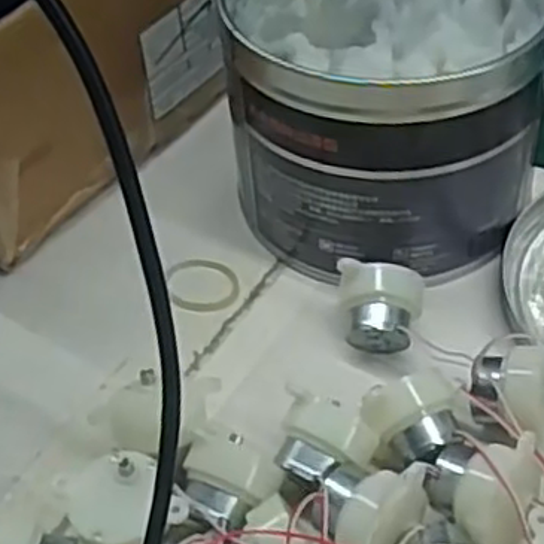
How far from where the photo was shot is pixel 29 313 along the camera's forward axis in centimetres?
38.7

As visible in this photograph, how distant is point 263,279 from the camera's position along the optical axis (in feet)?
1.274

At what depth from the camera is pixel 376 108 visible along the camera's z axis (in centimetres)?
34.5

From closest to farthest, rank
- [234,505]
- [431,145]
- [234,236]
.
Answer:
1. [234,505]
2. [431,145]
3. [234,236]

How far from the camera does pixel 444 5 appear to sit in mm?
408

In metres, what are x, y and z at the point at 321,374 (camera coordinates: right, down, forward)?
(0.019, 0.039, 0.355)

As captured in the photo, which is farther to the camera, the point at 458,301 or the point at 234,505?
the point at 458,301

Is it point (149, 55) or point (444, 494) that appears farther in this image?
point (149, 55)

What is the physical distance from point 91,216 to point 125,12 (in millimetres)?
91

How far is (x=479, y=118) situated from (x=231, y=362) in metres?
0.131

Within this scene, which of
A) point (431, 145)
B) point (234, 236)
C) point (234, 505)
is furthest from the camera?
point (234, 236)

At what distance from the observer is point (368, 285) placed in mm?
350

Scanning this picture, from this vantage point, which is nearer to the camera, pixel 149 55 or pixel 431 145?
pixel 431 145

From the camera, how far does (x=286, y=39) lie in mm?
417

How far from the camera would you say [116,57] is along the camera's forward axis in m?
0.392

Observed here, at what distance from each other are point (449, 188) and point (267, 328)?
0.294 feet

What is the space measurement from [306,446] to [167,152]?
0.185 meters

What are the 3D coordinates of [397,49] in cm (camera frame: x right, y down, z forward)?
(5.7, -10.1, 42.6)

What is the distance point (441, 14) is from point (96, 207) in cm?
17.5

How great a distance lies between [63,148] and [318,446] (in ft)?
0.549

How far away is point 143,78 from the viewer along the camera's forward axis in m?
0.413

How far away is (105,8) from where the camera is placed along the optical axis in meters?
0.375

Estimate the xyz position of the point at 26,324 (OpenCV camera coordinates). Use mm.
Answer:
(-99, 21, 384)
